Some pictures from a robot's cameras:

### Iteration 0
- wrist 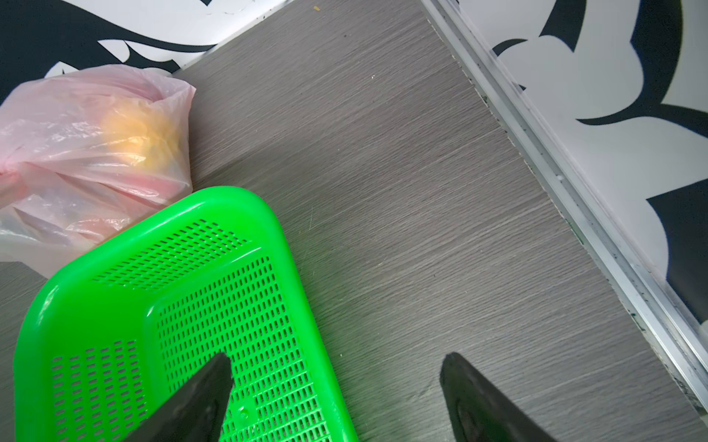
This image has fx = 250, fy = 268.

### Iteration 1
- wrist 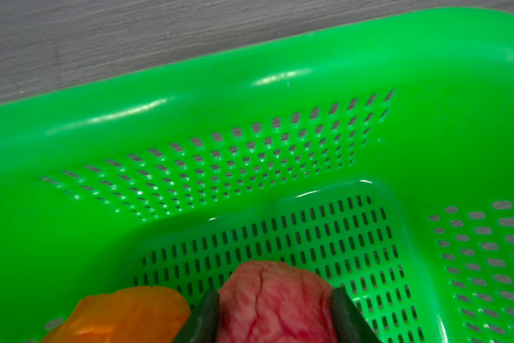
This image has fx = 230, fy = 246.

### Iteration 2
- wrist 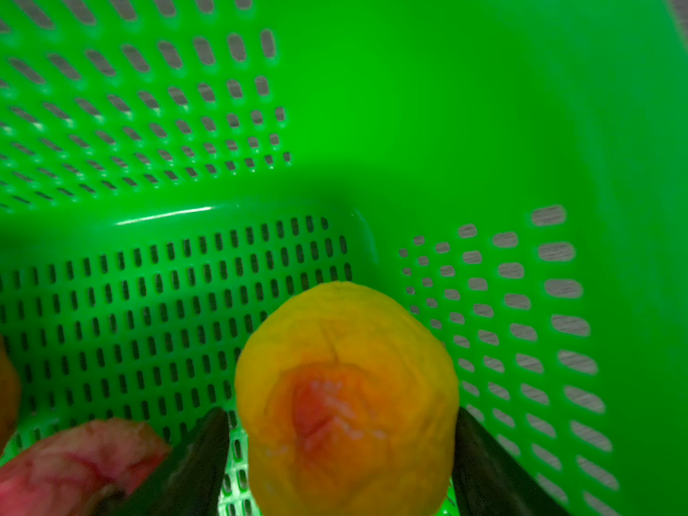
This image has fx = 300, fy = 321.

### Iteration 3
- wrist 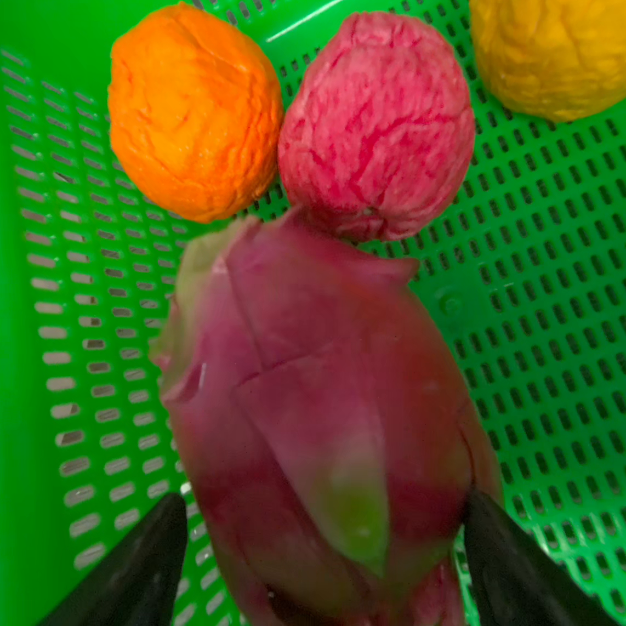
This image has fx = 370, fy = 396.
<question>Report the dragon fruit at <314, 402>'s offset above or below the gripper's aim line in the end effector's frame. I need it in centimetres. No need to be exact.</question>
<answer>Up: 4 centimeters</answer>
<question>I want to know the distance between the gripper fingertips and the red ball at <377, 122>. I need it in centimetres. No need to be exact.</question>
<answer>Approx. 10 centimeters</answer>
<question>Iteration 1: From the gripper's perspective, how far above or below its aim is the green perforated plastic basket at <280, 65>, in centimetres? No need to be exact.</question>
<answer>Up: 8 centimeters</answer>
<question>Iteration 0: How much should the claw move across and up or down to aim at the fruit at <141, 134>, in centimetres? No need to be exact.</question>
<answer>Left: 22 centimeters / up: 5 centimeters</answer>
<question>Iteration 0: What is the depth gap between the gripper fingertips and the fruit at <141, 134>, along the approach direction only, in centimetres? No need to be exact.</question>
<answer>Approx. 22 centimeters</answer>
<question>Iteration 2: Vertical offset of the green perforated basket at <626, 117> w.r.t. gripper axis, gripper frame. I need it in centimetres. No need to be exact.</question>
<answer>Up: 8 centimeters</answer>
